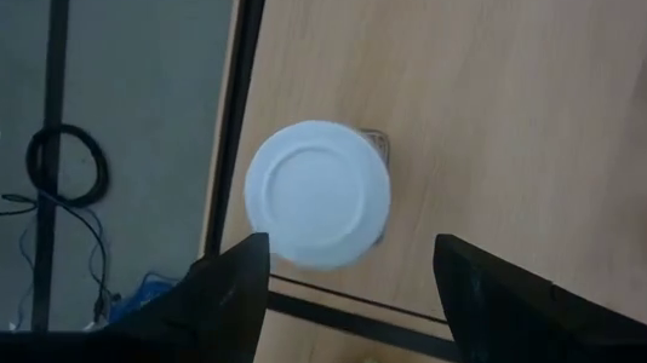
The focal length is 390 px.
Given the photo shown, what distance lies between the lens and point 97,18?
124.3cm

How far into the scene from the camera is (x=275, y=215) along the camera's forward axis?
0.120 meters

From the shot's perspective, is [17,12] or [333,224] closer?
[333,224]

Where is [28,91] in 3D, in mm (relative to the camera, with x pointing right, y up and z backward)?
(-1001, 306, -1305)

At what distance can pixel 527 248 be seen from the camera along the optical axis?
13.52 inches

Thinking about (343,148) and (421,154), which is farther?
(421,154)

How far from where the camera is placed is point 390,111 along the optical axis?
355 mm

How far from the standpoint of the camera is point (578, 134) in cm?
33.0

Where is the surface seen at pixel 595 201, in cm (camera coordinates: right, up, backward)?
(23.0, -1.7, -33.1)

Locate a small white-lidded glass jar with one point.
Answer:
(318, 195)

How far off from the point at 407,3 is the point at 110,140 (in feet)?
3.904

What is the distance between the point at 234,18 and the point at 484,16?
0.750 feet

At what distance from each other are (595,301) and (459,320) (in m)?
0.326

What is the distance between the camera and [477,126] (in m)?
0.344

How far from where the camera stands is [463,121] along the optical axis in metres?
0.345

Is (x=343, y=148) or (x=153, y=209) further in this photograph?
(x=153, y=209)

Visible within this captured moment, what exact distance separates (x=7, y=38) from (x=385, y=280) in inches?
62.29

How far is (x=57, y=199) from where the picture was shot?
130.3 centimetres
